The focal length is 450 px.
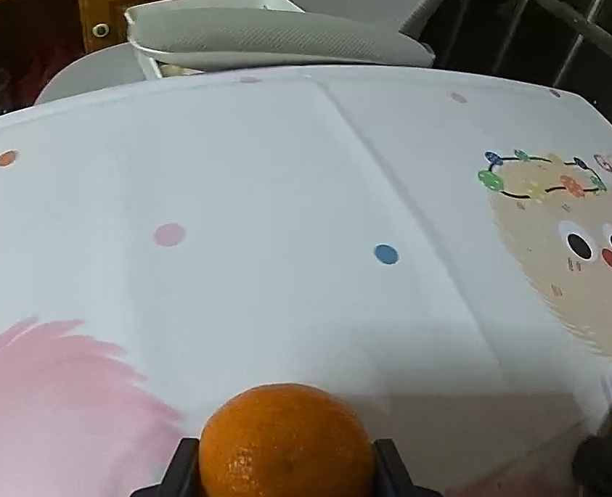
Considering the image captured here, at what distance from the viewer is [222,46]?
258mm

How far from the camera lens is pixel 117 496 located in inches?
4.31

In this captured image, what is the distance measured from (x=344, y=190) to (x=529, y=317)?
10.2 cm

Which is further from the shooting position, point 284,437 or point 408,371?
point 408,371

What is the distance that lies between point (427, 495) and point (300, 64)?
273 millimetres

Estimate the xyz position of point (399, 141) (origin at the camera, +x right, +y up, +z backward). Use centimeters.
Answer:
(5.3, 6.2, -24.5)

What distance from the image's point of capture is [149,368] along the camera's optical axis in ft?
0.453

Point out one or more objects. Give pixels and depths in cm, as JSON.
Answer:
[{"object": "grey office chair", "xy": [283, 29], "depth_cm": 28.1}, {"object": "cartoon-print cloth", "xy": [210, 196], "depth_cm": 19.3}, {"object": "orange mandarin", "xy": [287, 469], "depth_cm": 8.5}]

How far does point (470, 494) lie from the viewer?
12.7cm

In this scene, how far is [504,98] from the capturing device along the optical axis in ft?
1.066

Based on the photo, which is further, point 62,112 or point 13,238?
point 62,112

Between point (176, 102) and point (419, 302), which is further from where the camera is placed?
point (176, 102)

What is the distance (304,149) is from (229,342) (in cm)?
11.5

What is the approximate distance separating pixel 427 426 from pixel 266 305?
7.2cm

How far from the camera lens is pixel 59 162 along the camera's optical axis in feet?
0.647

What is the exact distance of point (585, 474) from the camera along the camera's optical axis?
0.402 ft

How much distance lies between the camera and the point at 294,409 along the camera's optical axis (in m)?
0.095

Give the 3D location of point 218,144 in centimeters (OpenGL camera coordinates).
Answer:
(-4.2, 5.3, -21.7)
